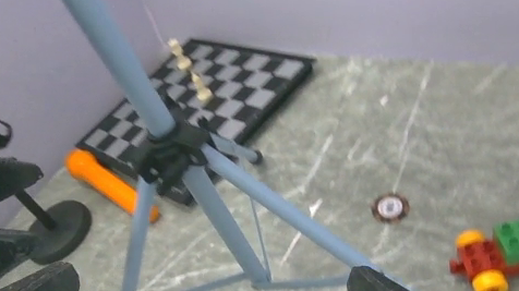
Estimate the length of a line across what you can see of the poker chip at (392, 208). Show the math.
True size ≈ 4.0 cm
Edge pixels: (371, 208), (408, 208)
Apparent size = 408 − 371 = 37 px
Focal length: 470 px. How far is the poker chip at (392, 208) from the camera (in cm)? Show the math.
Depth = focal length × true size ÷ apparent size = 470 × 4.0 ÷ 37 = 50.8 cm
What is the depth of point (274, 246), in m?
0.56
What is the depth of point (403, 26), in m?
0.65
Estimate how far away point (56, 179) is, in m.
0.84
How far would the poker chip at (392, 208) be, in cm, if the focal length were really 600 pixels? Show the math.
Depth = focal length × true size ÷ apparent size = 600 × 4.0 ÷ 37 = 64.9 cm
